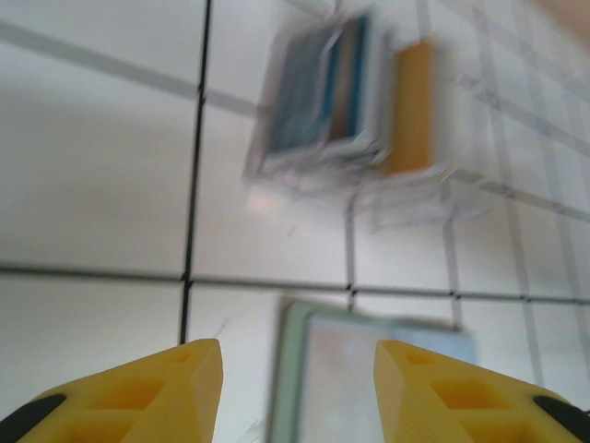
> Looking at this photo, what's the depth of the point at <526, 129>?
39.9cm
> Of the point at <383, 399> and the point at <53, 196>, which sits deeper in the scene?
the point at <53, 196>
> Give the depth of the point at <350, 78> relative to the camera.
18.6cm
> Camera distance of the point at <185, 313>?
16.8cm
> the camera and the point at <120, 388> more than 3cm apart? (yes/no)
yes
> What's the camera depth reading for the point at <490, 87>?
37.7cm
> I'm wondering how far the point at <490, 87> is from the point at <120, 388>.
42.6cm
